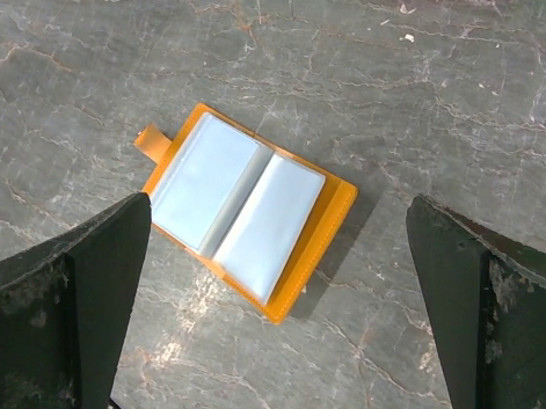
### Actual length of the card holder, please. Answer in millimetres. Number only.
91

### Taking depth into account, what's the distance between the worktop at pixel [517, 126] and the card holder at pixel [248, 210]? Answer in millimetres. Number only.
198

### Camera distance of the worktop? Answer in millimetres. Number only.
314

